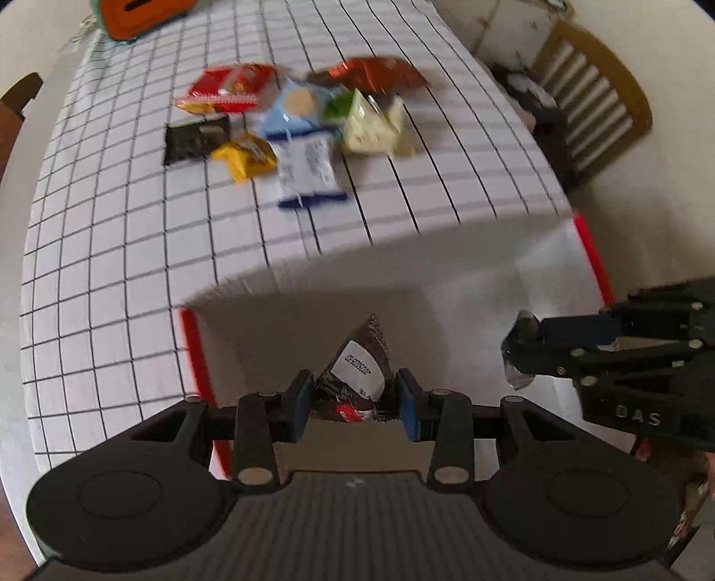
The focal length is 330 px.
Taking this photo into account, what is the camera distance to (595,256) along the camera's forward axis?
8.04 inches

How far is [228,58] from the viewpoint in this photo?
36.2cm

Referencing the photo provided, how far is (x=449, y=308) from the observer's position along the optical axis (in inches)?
11.44

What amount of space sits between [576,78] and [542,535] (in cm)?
118.3

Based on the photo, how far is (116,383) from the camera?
24.0cm

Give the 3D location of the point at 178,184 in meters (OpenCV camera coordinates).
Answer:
(-0.183, -0.117, 0.299)

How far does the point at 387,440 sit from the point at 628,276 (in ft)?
3.27

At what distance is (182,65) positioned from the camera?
13.88 inches

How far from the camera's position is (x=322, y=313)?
26.5 centimetres

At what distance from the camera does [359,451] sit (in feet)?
0.82

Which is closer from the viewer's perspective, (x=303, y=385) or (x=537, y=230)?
(x=303, y=385)

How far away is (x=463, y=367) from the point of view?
0.916 feet

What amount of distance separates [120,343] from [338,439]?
0.21 m

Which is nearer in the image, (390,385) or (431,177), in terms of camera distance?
(390,385)

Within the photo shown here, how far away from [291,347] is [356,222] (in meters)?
0.13

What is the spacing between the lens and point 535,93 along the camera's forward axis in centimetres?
78.2

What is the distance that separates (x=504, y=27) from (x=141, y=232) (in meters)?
1.04

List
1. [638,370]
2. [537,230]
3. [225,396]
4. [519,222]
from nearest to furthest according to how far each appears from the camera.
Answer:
[638,370] → [225,396] → [519,222] → [537,230]

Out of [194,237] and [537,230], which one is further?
[194,237]

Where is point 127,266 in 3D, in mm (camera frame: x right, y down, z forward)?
(-221, -30, 270)

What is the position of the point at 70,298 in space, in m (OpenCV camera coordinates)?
(-0.293, 0.001, 0.252)

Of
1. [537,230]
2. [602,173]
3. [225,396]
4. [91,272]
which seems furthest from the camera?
[602,173]

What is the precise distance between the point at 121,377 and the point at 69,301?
0.11 metres
